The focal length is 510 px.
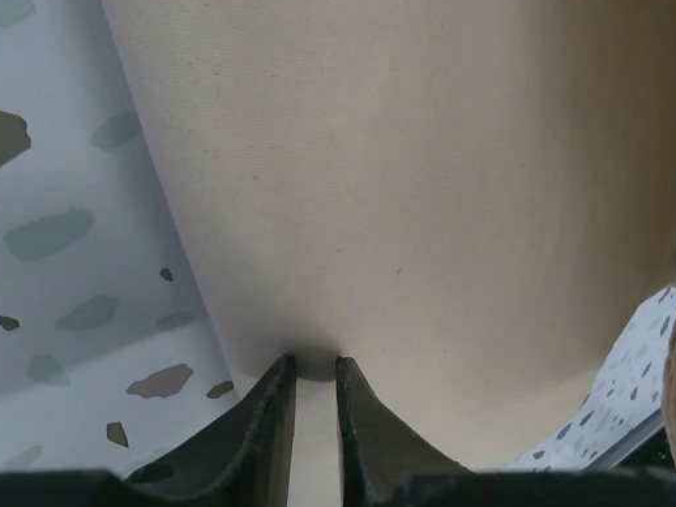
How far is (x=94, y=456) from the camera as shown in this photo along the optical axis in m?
0.161

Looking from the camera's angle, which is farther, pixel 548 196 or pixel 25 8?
pixel 548 196

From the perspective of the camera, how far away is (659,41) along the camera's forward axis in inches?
6.98

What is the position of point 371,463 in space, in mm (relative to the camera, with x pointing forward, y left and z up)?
(74, -5, -31)

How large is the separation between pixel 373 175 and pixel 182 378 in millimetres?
92

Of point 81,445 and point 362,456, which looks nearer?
point 362,456

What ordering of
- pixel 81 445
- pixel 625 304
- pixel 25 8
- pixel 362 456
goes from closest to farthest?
1. pixel 362 456
2. pixel 25 8
3. pixel 81 445
4. pixel 625 304

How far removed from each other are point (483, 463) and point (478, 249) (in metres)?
0.122

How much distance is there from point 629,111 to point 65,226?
0.620ft

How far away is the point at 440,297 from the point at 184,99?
104 mm

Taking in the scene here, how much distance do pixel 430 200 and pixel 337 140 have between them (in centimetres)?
3.9

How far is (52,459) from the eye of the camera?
0.153 m

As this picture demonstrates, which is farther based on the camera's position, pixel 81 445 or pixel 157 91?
pixel 81 445

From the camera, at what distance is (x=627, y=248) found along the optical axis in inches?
8.32

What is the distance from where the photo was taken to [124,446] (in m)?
0.166

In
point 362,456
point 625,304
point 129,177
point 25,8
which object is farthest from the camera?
point 625,304

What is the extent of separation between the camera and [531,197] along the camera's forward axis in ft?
0.584

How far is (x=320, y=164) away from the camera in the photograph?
0.138m

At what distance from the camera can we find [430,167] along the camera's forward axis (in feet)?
0.507

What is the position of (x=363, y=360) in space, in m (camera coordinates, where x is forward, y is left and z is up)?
(0.173, -0.009, -0.037)

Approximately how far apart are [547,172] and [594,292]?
0.068m

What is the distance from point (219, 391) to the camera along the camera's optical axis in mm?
180

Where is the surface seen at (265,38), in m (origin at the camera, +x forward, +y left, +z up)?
(0.122, 0.017, 0.051)
